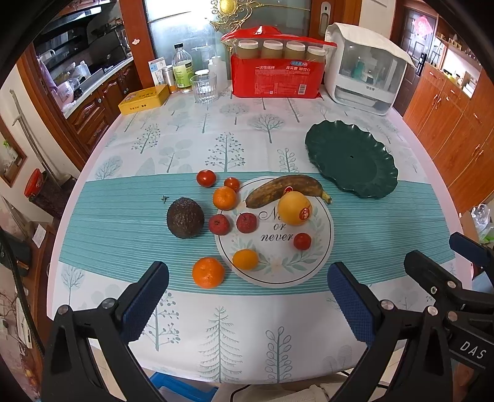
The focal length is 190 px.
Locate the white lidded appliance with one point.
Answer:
(364,66)
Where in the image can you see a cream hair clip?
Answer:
I'd need a view that shows the cream hair clip, and this one doesn't.
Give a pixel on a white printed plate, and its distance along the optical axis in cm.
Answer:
(311,265), 27.9 cm
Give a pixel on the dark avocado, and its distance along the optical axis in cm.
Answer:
(185,217), 26.4 cm
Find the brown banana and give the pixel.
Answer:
(285,190)
